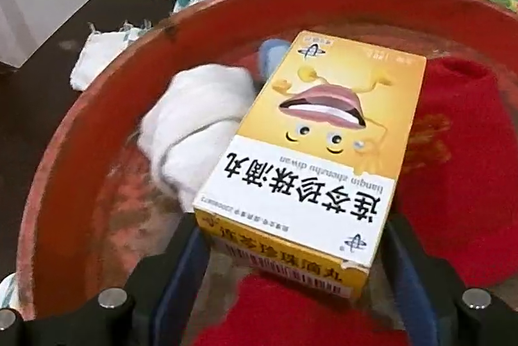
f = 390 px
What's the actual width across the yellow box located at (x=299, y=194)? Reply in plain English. The true width of the yellow box located at (x=299, y=194) is 0.049 meters.
